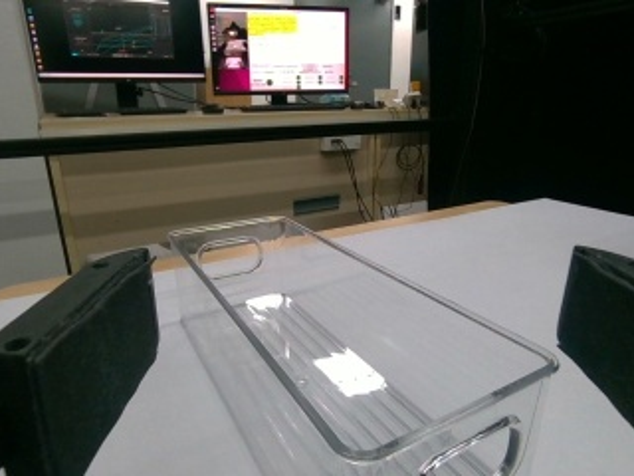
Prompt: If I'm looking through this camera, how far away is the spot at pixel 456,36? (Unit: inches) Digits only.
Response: 60.5

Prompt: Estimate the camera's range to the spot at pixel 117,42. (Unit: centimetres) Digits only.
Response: 160.0

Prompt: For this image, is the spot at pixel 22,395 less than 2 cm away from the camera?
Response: nope

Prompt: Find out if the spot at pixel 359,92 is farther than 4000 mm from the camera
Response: nope

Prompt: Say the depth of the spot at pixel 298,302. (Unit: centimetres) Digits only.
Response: 35.7

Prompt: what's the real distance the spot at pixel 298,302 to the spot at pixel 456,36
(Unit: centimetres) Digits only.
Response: 150.1

